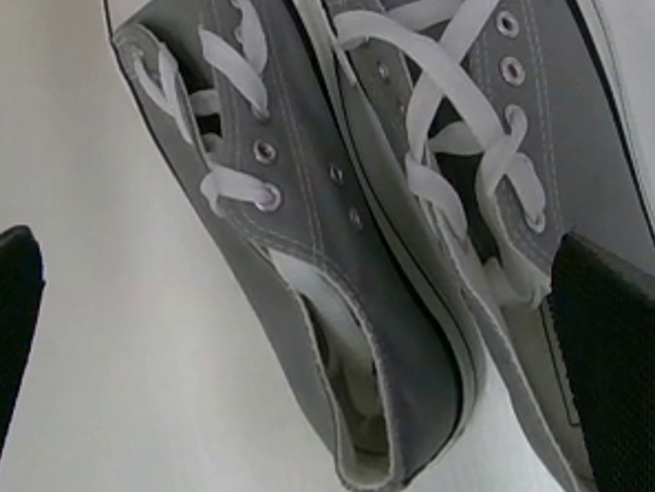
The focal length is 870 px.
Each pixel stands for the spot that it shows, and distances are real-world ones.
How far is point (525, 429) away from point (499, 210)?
8.6cm

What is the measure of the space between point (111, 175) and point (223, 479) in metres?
0.14

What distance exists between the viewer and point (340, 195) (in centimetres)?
29.1

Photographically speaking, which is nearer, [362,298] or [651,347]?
[651,347]

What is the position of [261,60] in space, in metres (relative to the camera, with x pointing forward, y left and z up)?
(0.294, 0.023, 0.064)

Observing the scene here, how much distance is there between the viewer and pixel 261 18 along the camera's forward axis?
0.997ft

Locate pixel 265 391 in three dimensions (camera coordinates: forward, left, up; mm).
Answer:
(367, 26, -59)

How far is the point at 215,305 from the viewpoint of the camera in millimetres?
374

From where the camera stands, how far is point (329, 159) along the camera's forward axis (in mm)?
294

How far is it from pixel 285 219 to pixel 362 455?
7.6 cm

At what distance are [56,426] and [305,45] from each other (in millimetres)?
218

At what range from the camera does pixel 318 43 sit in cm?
32.0

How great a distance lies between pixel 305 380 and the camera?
31.0 centimetres

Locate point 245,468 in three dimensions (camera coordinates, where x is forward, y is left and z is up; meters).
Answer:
(0.373, 0.034, -0.092)

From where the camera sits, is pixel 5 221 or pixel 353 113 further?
pixel 5 221

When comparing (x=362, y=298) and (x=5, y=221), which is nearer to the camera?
(x=362, y=298)

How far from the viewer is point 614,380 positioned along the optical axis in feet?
0.40

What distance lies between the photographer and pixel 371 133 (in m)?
0.32

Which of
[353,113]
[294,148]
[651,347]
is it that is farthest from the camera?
[353,113]

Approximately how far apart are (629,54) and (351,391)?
154 mm

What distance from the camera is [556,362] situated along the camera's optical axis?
26.3cm

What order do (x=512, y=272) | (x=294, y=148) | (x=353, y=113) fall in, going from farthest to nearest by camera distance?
(x=353, y=113), (x=294, y=148), (x=512, y=272)

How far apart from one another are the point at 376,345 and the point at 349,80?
0.10 metres
